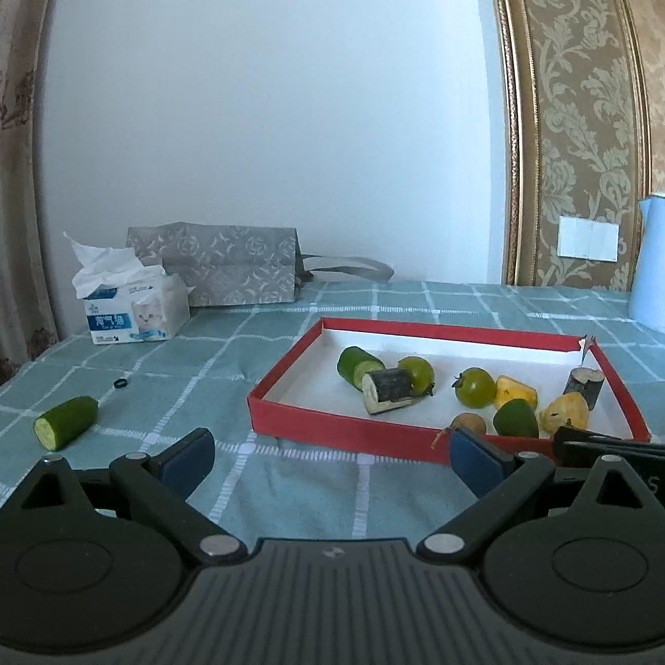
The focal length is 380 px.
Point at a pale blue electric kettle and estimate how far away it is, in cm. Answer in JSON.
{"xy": [662, 310], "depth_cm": 45.6}
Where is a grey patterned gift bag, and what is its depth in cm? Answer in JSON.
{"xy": [229, 264], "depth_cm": 57.3}
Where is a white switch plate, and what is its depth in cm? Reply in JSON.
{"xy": [582, 239], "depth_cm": 70.1}
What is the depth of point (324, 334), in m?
0.440
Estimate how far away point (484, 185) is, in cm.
76.4
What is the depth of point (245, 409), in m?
0.330
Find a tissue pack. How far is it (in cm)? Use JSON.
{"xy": [147, 310], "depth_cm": 45.6}
